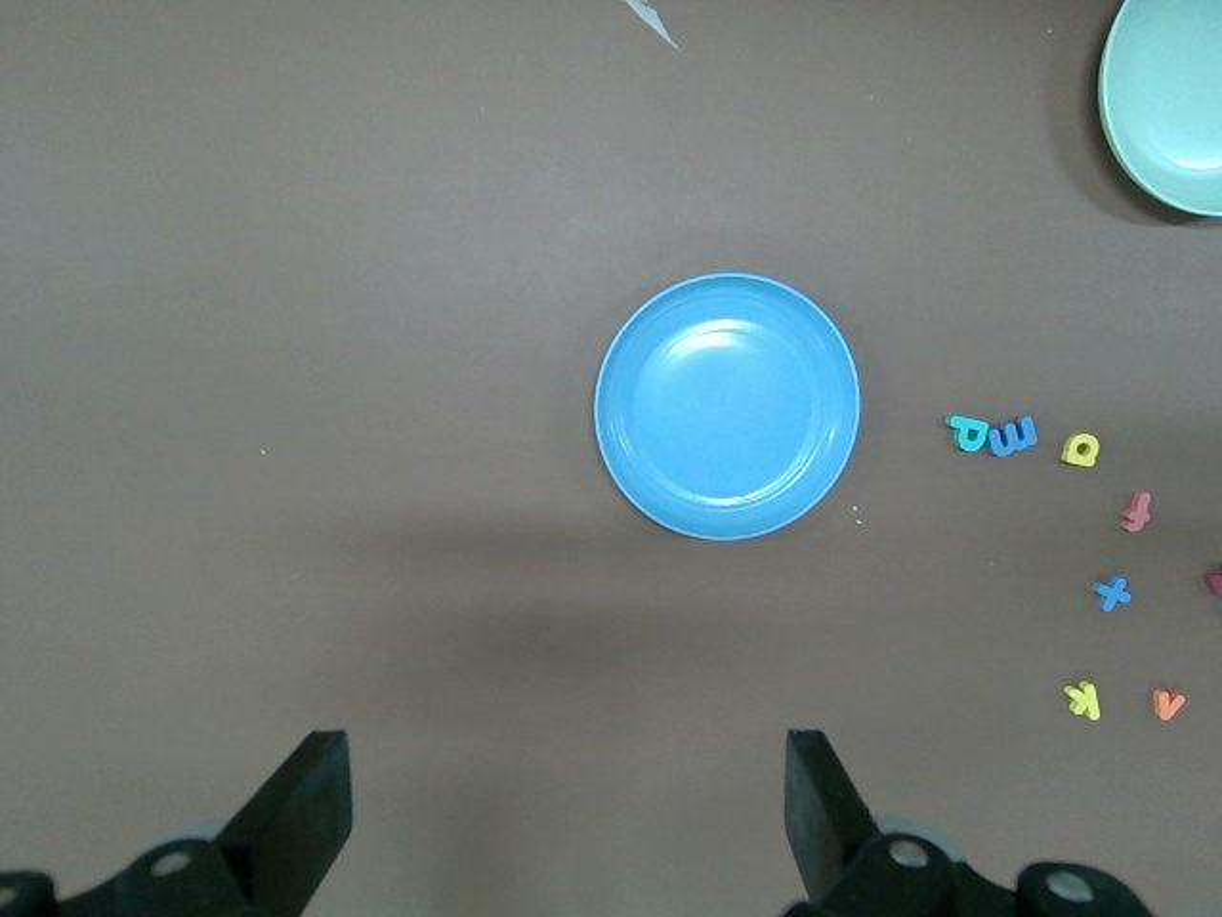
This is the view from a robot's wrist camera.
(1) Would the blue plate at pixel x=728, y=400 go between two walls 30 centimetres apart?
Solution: Yes
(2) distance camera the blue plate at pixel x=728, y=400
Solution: 56.2 centimetres
